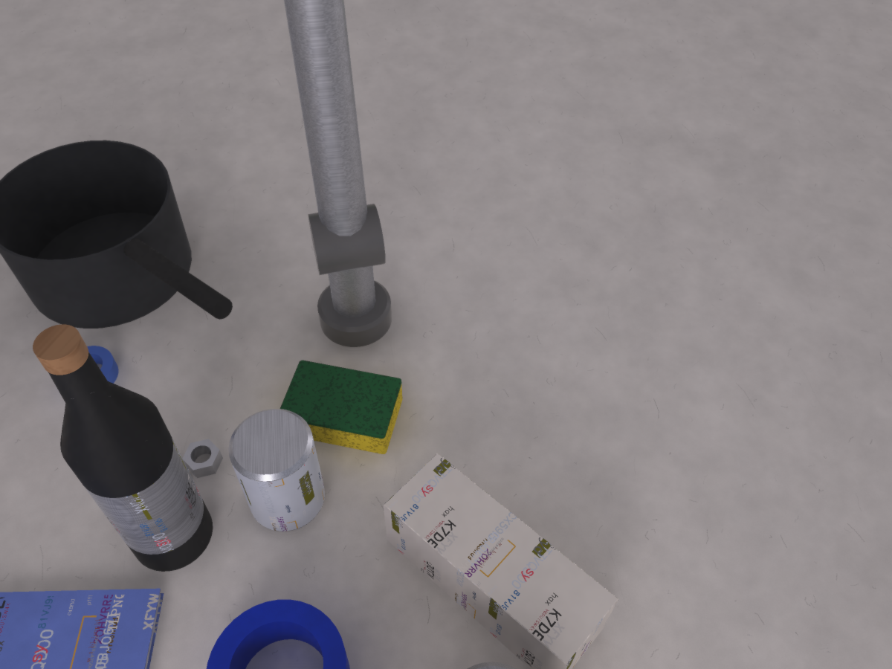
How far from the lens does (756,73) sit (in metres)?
1.254

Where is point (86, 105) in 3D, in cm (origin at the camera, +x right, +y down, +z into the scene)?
(-53.4, -33.9, 117.7)

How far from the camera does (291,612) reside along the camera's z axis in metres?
0.670

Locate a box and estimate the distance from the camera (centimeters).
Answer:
(496,567), 66.7 centimeters

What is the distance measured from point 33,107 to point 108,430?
0.806 m

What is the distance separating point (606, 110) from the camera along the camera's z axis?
118.8cm

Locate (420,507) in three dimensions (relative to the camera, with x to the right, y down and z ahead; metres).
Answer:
(-0.023, 0.153, 0.700)

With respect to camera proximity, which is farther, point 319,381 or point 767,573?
point 319,381

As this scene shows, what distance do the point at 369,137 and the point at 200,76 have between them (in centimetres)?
30.7

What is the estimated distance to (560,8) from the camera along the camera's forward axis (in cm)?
136.5

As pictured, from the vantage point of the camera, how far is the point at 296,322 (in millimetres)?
927

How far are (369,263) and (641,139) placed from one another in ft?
1.745

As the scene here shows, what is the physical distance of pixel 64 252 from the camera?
38.79 inches

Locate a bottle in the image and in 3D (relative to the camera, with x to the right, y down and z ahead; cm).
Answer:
(125, 457), at (-24.0, 9.2, 59.3)

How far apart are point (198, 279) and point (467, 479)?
331mm

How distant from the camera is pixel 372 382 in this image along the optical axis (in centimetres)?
82.9

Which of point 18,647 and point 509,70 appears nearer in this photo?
point 18,647

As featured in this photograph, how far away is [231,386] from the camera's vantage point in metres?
0.869

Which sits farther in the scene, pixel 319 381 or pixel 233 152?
pixel 233 152
